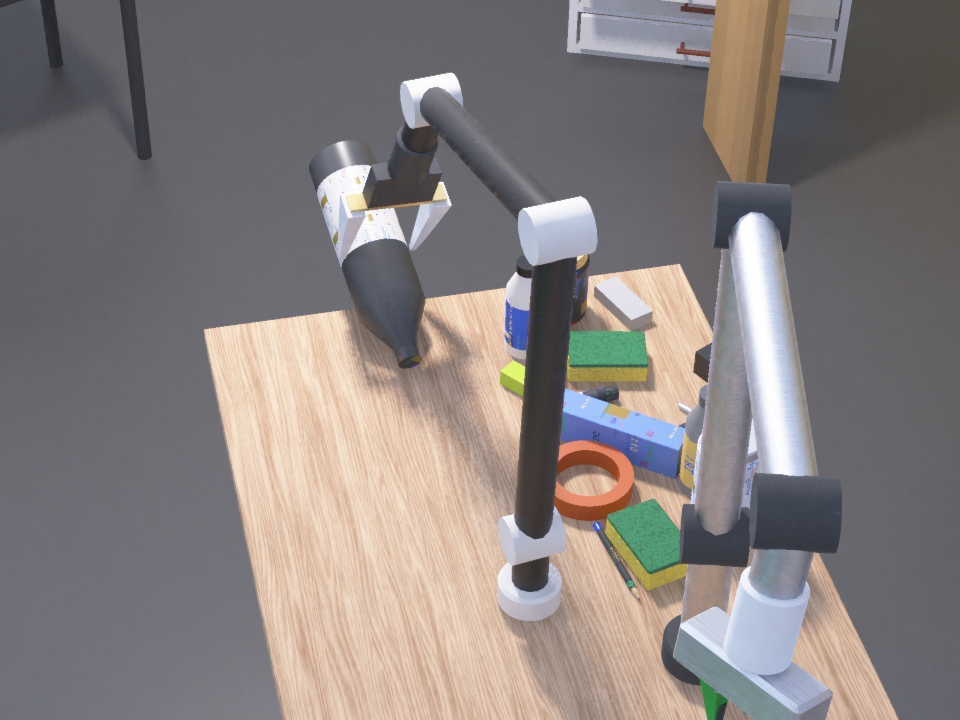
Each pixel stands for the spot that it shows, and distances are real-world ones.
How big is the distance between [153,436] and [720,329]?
5.541 ft

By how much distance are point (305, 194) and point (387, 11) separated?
661 mm

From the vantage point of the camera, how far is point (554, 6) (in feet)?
14.588

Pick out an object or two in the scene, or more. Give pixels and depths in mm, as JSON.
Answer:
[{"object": "sponge", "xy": [607, 356], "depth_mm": 2545}, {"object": "box", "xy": [624, 432], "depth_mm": 2420}]

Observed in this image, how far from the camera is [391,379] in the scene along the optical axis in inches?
100.48

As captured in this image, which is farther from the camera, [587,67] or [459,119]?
[587,67]

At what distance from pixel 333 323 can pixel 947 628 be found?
1139 millimetres

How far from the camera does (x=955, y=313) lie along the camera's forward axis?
3.709 metres

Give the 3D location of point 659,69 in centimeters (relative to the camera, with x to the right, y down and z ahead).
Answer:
(37.1, -60.1, 427.4)

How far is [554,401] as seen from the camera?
6.714ft

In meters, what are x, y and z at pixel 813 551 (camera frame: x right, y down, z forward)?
(0.266, 0.153, 1.647)

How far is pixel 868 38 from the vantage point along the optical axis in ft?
14.351

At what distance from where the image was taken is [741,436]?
6.580 feet

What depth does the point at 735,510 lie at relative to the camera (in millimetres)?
2059

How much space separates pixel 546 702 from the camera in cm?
218.1

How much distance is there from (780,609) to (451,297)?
3.534 ft

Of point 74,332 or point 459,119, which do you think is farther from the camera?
point 74,332

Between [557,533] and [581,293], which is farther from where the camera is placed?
[581,293]
